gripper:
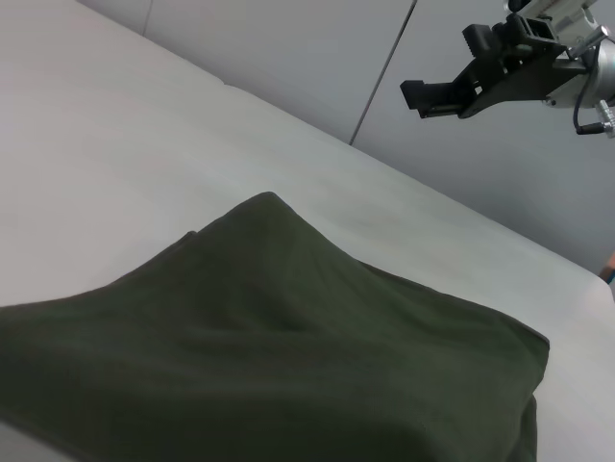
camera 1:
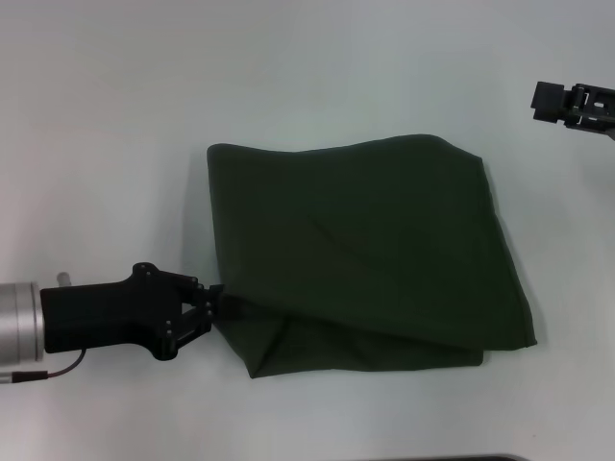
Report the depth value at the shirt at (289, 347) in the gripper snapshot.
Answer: Approximately 0.334 m.
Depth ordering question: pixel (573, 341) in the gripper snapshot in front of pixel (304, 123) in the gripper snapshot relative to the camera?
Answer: yes
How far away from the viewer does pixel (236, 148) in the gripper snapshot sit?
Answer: Its depth is about 0.630 m.
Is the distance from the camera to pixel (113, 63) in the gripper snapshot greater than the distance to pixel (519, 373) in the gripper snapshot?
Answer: yes
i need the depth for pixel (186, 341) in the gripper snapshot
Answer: 0.307 m from the camera.
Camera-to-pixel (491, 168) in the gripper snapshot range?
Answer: 0.823 m, roughly.
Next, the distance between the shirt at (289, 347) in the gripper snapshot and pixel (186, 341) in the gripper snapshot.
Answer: My estimate is 0.060 m.
